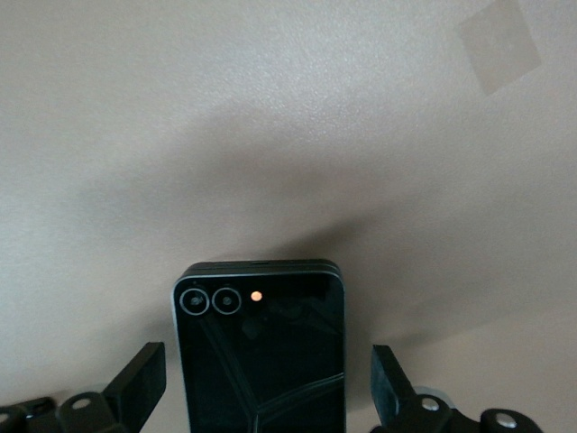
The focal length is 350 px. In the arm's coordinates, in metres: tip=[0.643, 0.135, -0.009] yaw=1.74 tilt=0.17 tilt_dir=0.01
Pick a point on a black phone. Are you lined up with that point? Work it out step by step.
Black phone: at (261, 352)
Where the gripper would land: (269, 352)
Gap right in the picture ≈ -0.001 m
Gap up in the picture ≈ 0.010 m
Picture right, in the arm's axes = (cos(yaw), sin(yaw)) = (cos(1.74), sin(1.74)) = (-0.168, 0.986)
Picture up, in the arm's axes = (-sin(yaw), cos(yaw)) = (-0.986, -0.168)
Move = gap right × picture right + gap up × picture up = -0.001 × (-0.168, 0.986) + 0.010 × (-0.986, -0.168) = (-0.010, -0.003) m
New position = tip + move = (0.643, 0.135) + (-0.010, -0.003) = (0.633, 0.132) m
Length of the move = √((-0.010)² + (-0.003)²) = 0.010 m
Lined up (within 0.02 m)? 0.010 < 0.02, so yes
